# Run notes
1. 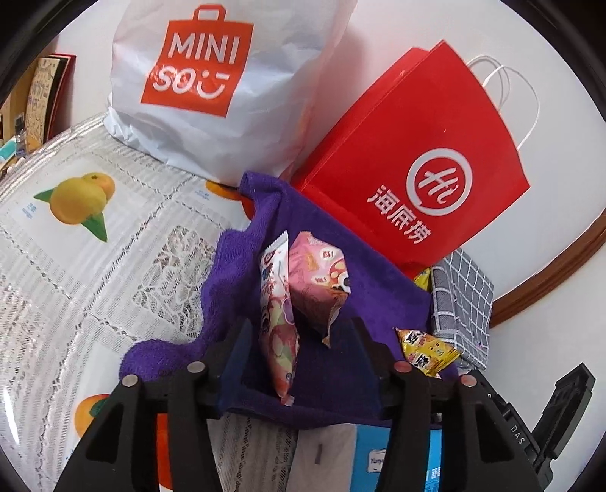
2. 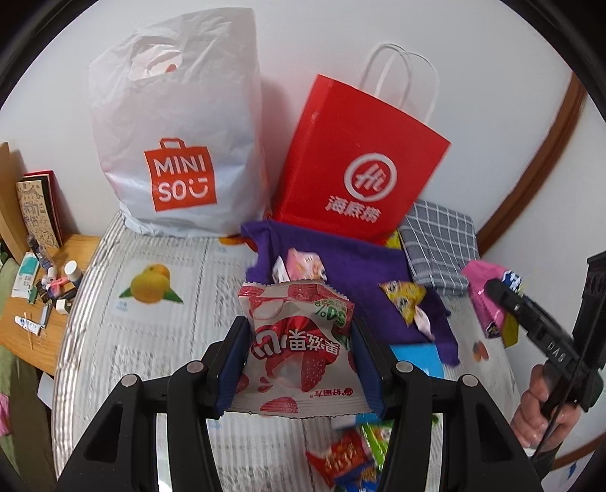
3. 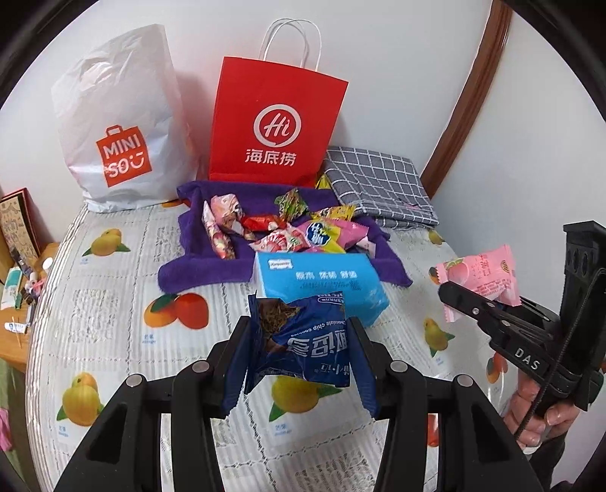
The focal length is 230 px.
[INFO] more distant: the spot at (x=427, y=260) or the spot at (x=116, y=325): The spot at (x=427, y=260)
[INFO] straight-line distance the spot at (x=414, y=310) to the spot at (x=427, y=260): 175 mm
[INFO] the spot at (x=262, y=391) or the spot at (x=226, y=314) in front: The spot at (x=262, y=391)
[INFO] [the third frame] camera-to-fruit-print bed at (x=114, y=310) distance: 217 mm
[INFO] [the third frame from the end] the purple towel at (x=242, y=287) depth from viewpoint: 144 mm
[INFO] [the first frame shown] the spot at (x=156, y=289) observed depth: 136 mm
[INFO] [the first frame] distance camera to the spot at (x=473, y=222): 242 mm
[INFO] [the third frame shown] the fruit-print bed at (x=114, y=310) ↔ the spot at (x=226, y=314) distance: 151 mm
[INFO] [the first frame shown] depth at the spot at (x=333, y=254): 191 mm
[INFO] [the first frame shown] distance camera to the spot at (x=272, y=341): 135 mm
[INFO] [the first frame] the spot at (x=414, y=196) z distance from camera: 233 mm
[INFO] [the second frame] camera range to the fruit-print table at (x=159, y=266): 284 mm
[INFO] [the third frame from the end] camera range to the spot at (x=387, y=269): 292 mm
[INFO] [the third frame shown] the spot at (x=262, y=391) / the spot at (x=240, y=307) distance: 107 mm
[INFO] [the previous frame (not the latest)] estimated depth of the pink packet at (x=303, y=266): 314 mm
